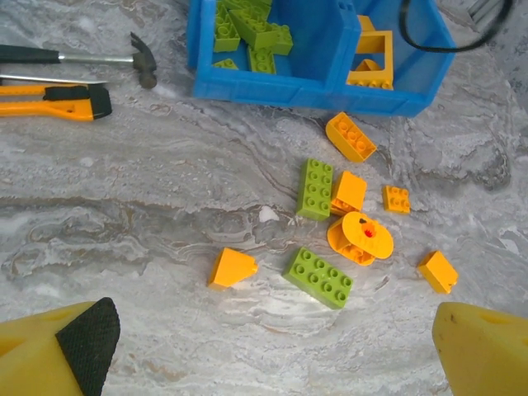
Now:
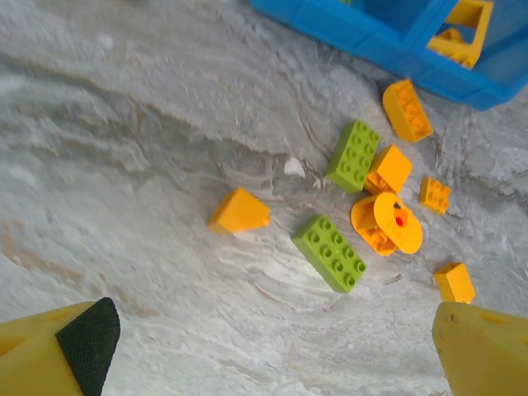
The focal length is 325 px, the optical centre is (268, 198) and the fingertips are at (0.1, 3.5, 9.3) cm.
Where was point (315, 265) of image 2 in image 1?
[308, 292]
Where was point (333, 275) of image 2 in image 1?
[325, 296]
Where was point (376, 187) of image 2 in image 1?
[342, 210]
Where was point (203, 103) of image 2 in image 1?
[177, 185]
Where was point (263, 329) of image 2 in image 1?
[279, 361]
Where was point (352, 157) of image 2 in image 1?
[313, 192]
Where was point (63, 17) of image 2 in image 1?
[49, 154]
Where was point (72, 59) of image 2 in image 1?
[63, 185]
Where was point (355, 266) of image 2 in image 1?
[342, 283]
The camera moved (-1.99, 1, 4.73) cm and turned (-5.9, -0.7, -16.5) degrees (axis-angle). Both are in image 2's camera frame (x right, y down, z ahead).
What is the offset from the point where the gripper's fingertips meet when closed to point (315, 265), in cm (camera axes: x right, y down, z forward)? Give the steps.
In image 1: (308, 292)
Lens distortion: small
Without the rotation = (308, 292) rotated by (5.9, 0.7, 16.5) degrees = (288, 265)
Shift in x = 288 - 315 = -27 px
Pixels from centre = 288 - 268 = 20 px
Depth = (focal length · move right - pixels from centre · move ahead) / shift = (325 · (-1.99) - 20 · 4.73) / (-27) = (-646.75 - 94.6) / (-27) = -741.35 / (-27) = 27.5 cm
Right of the camera = (x - centre x) · depth / focal length = (315 - 268) · 27.5 / 325 = 4.0 cm
Down from the camera = (y - centre y) · depth / focal length = (265 - 198) · 27.5 / 325 = 5.7 cm
From the fingertips = (right, down, depth) - fingertips = (4.0, 5.7, 27.5) - (0.1, 3.5, 9.3) = (3.9, 2.2, 18.2) cm
Would the fingertips close on that exact spot? no
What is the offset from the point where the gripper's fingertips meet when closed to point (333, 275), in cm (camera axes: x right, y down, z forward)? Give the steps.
In image 1: (325, 296)
Lens distortion: small
Without the rotation = (325, 296) rotated by (5.9, 0.7, 16.5) degrees = (303, 273)
Shift in x = 303 - 333 = -30 px
Pixels from centre = 303 - 268 = 35 px
Depth = (focal length · move right - pixels from centre · move ahead) / shift = (325 · (-1.99) - 35 · 4.73) / (-30) = (-646.75 - 165.55) / (-30) = -812.3 / (-30) = 27.1 cm
Right of the camera = (x - centre x) · depth / focal length = (333 - 268) · 27.1 / 325 = 5.4 cm
Down from the camera = (y - centre y) · depth / focal length = (275 - 198) · 27.1 / 325 = 6.4 cm
From the fingertips = (right, down, depth) - fingertips = (5.4, 6.4, 27.1) - (0.1, 3.5, 9.3) = (5.3, 2.9, 17.8) cm
Would the fingertips close on that exact spot? no
